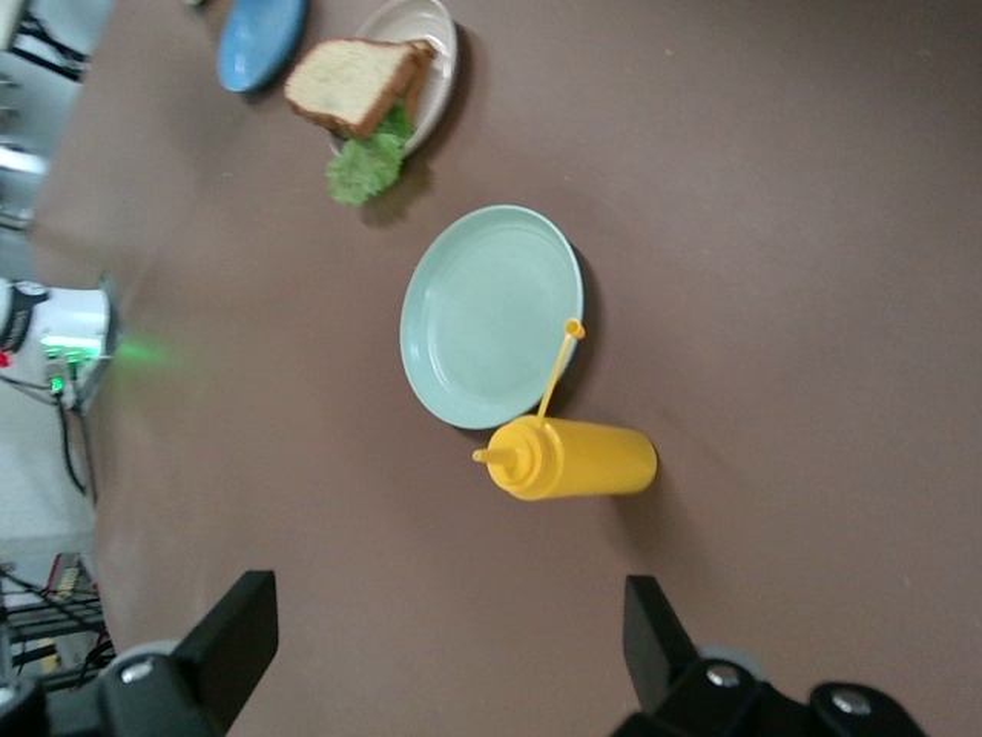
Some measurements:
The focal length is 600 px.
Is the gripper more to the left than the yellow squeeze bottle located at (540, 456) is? yes
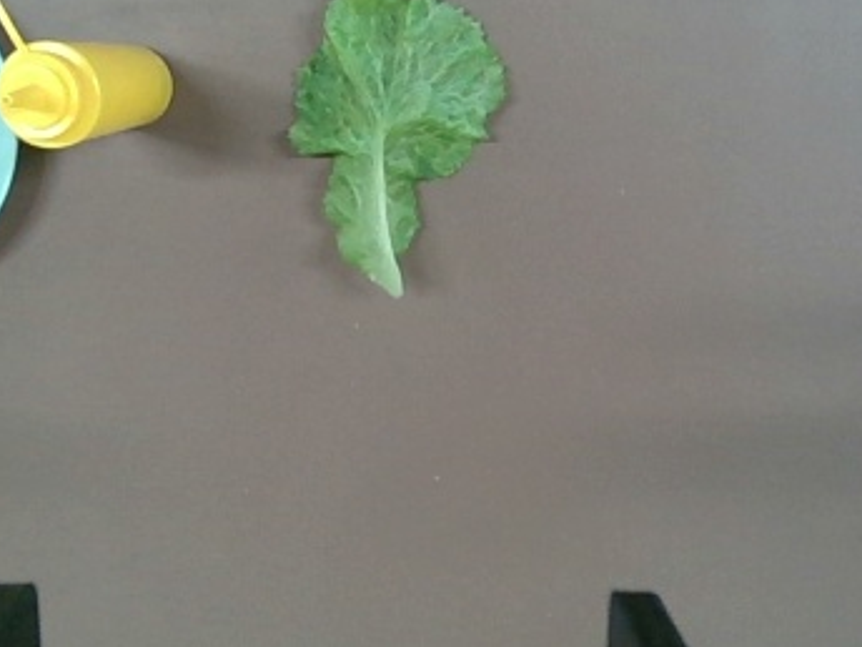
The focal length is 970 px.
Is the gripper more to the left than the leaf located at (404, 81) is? yes
